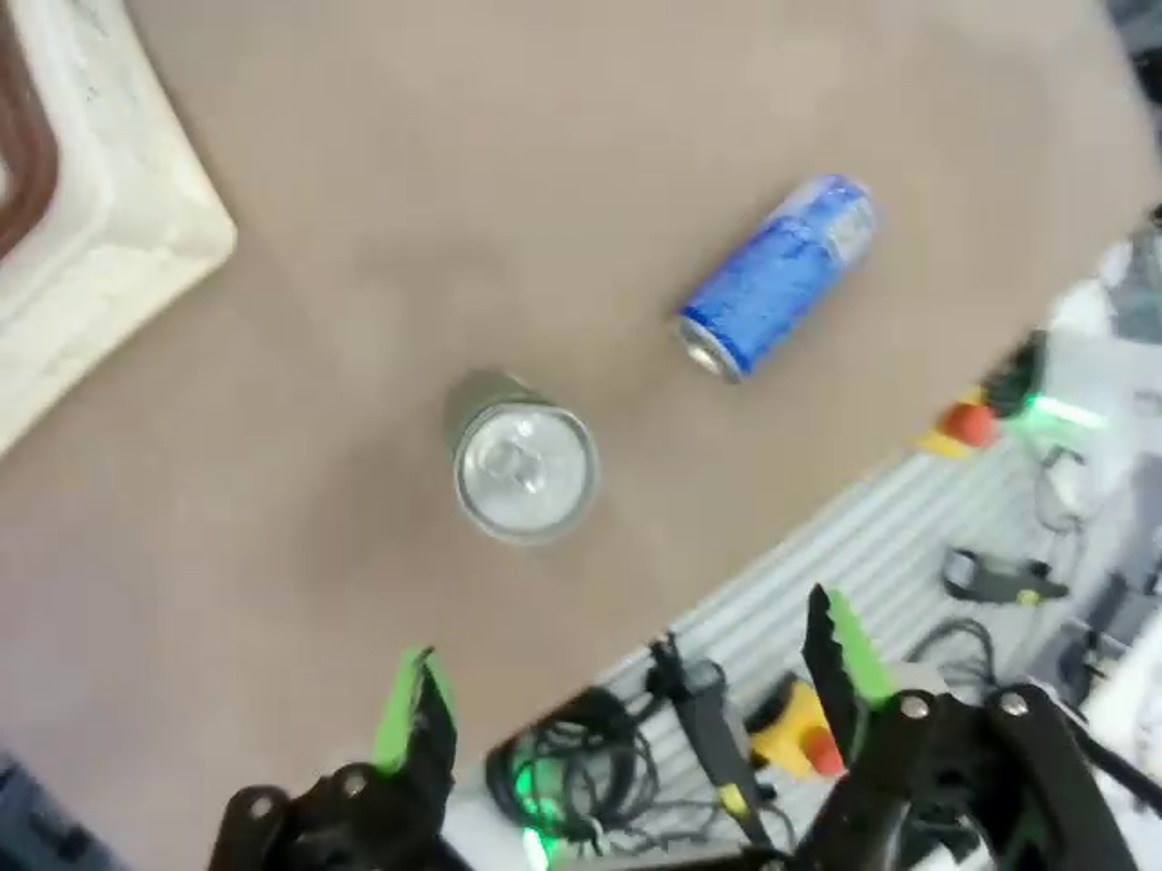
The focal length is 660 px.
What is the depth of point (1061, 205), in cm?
43.6
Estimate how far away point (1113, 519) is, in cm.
69.6
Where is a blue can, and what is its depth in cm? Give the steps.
Location: (748, 307)
Endpoints: (746, 243), (812, 306)
Apparent size = sqrt((812 - 746)^2 + (306 - 243)^2) = 91 px
Real size ≈ 5.0 cm
Depth = focal length * real size / apparent size = 660 * 5.0 / 91 = 36.3 cm
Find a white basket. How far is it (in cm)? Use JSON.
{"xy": [135, 227], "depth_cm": 18.3}
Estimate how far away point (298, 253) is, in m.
0.317
